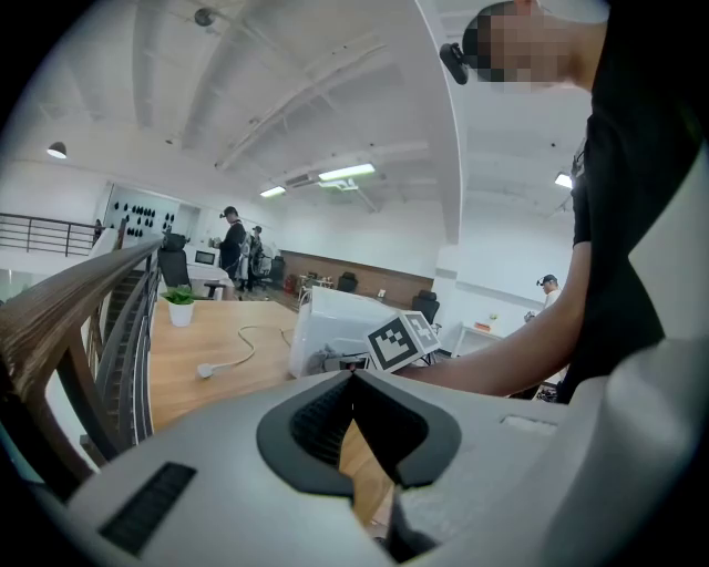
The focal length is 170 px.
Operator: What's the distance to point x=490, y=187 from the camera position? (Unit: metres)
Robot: 2.37 m
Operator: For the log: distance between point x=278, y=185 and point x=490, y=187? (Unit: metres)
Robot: 5.02 m
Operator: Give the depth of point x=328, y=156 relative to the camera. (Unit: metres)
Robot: 3.08 m
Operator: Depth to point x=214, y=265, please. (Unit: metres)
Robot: 2.01 m
